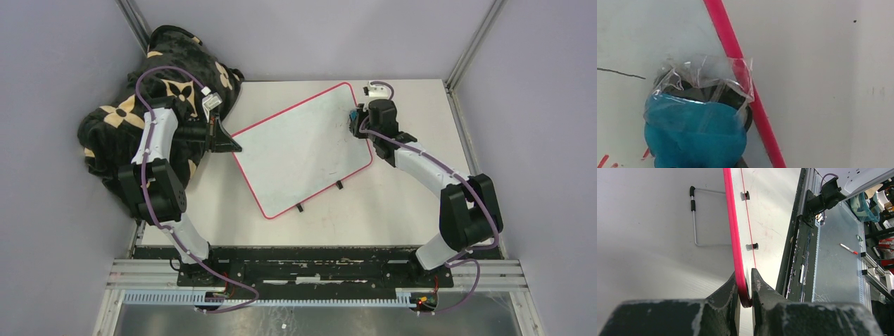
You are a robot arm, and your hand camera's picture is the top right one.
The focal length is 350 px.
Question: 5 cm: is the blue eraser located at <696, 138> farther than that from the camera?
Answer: Yes.

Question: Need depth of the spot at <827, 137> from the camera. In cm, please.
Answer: 29.5 cm.

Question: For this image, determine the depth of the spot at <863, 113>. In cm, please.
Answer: 29.8 cm.

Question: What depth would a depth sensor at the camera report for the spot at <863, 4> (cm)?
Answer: 32.6 cm.

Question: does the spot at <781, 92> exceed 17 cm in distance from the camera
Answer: Yes.

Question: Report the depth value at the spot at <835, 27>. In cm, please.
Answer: 32.2 cm.

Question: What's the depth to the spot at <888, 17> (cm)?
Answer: 32.1 cm.

